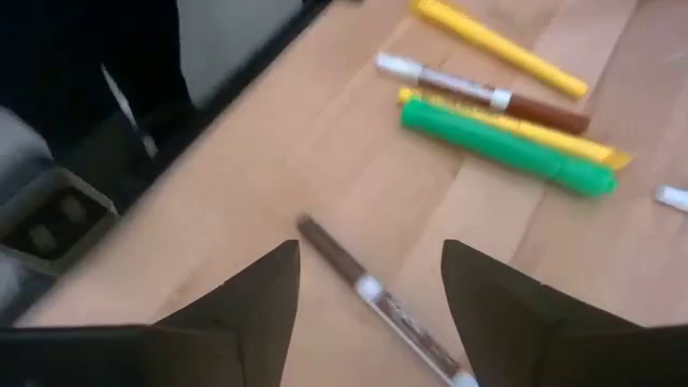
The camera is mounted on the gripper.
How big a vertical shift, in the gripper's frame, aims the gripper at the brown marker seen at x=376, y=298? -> Seen from the wrist camera, the brown marker seen at x=376, y=298 sits off the gripper axis vertically, at 2 in down.
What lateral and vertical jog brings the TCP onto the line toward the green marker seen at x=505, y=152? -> Centering the claw on the green marker seen at x=505, y=152 means moving it 3 in right and 0 in up.
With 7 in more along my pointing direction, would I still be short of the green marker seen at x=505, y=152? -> Nope
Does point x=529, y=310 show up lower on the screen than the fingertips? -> Yep.
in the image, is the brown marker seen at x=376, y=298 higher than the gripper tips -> Nope.
